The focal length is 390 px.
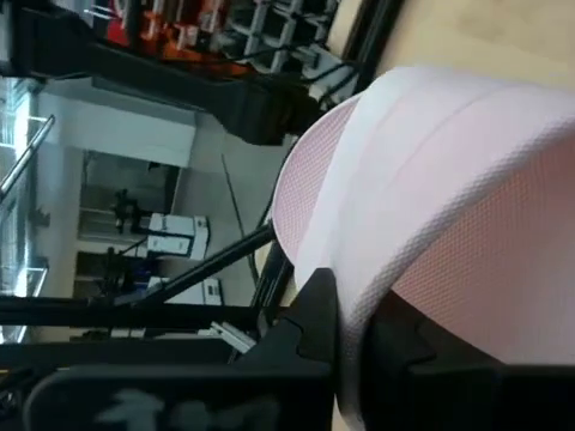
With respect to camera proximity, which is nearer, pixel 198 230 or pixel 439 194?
pixel 439 194

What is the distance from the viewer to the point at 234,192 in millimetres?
4480

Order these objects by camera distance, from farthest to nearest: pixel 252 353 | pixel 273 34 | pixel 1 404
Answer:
1. pixel 273 34
2. pixel 1 404
3. pixel 252 353

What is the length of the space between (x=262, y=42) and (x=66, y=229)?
165.37 inches

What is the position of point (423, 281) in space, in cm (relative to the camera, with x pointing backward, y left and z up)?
(-13.8, -4.9, -2.4)

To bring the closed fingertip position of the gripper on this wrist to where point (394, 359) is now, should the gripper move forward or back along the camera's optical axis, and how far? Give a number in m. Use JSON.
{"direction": "back", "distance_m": 0.048}

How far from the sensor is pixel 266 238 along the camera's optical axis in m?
0.59

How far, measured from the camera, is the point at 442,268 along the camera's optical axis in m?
0.14

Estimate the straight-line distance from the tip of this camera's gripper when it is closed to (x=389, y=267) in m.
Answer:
0.04

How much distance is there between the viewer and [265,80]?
1.562 feet

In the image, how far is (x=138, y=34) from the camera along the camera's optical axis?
74.81 inches

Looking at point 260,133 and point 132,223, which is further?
point 132,223

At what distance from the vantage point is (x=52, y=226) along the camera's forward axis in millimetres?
4983

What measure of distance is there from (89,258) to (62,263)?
443mm

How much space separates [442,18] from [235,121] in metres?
0.26

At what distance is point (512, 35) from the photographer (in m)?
0.31

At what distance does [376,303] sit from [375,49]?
0.47 metres

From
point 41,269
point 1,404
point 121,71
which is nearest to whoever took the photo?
point 121,71

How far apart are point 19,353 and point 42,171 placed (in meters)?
3.52

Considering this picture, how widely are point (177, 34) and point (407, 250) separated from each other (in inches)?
87.61

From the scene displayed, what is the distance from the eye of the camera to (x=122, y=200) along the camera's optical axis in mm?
5029

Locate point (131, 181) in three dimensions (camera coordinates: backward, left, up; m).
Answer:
(-5.246, 2.093, 0.458)

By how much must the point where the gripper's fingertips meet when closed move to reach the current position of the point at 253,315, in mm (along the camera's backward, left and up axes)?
(-575, 74, -157)

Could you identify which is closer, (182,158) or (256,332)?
(256,332)

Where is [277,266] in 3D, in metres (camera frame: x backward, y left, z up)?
(-0.652, 0.016, -0.086)

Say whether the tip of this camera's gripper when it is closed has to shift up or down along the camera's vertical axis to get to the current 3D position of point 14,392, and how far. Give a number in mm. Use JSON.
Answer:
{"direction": "down", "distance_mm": 278}

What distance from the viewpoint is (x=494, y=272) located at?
0.442ft
